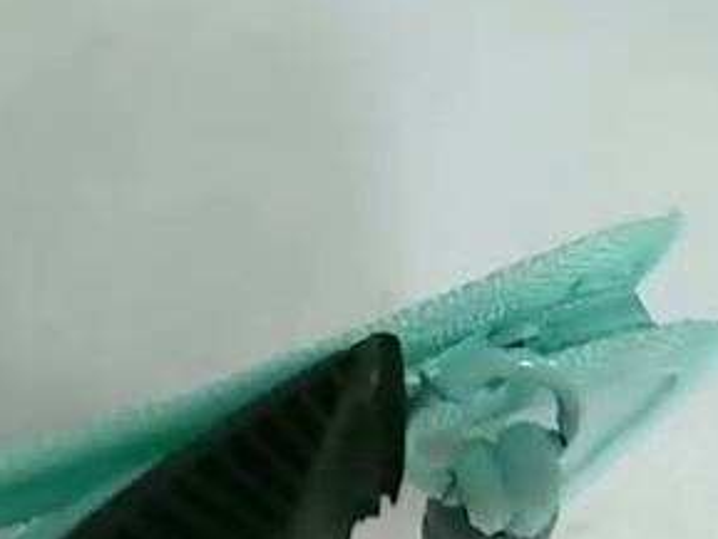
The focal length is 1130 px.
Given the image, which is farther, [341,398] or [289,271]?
[289,271]

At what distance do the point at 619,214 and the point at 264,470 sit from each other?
0.287 meters

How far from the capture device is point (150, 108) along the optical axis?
367mm

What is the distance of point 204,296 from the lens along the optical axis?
0.350m

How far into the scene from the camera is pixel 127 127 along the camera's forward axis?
364mm

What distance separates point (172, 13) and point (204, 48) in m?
0.017

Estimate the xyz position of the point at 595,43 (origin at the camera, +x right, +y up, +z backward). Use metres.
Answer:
(0.085, 0.081, -0.398)

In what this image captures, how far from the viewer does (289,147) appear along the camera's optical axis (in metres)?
0.370

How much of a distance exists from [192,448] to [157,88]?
10.72 inches

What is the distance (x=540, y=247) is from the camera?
372 millimetres

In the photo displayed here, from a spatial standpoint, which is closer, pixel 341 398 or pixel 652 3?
pixel 341 398

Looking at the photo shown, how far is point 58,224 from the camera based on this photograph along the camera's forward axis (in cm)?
35.2

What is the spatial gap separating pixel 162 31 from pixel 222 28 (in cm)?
2.0

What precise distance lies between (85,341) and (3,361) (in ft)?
0.076

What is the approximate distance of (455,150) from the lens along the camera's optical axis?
0.378 metres

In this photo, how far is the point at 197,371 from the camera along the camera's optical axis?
1.127 ft

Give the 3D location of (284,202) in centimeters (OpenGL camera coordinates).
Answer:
(-2.4, 2.2, -36.4)

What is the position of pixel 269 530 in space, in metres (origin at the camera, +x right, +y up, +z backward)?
(-0.008, -0.023, -0.104)

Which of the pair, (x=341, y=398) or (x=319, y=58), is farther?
(x=319, y=58)

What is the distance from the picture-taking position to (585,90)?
0.392 metres

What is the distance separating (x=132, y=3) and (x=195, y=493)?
299 millimetres
